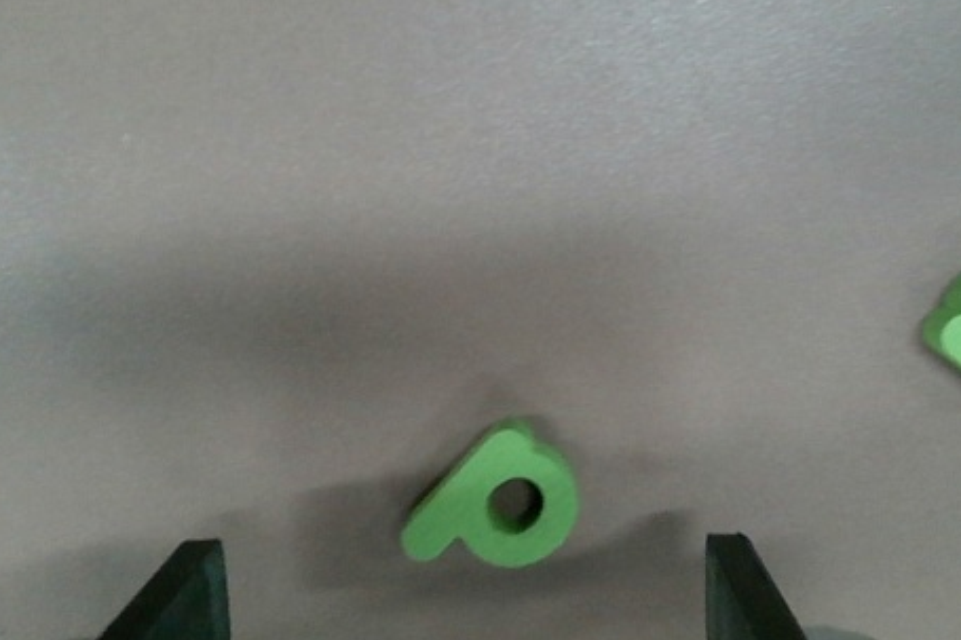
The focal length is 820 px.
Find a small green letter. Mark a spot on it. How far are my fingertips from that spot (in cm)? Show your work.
Where the fingertips would meet: pixel (467, 552), depth: about 16.4 cm
Small green letter: pixel (459, 510), depth: about 15.3 cm
Forward = object depth - fingertip depth = 15.3 - 16.4 = -1.1 cm
Right of the fingertips: about -0.1 cm
Down from the fingertips: about -1.2 cm
Straight-line distance = sqrt(forward^2 + right^2 + down^2) = sqrt((-1.1)^2 + (-0.1)^2 + (-1.2)^2) = 1.6 cm
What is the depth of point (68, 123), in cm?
15.3
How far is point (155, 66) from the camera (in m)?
0.152
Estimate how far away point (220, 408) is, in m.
0.159
